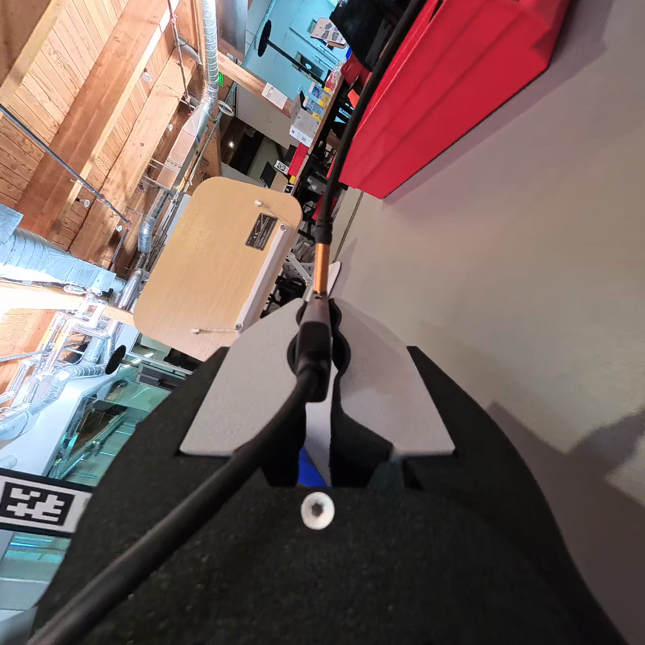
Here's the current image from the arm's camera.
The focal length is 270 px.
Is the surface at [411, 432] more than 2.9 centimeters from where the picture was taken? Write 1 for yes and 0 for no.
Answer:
1
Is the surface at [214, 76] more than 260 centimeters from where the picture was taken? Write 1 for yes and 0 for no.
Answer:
1
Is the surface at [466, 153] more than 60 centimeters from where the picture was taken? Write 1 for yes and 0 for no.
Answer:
0
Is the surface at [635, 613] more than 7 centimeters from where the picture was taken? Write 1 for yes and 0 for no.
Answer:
1
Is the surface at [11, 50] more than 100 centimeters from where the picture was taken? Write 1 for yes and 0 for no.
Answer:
1
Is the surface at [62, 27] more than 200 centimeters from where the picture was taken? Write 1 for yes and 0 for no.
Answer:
1
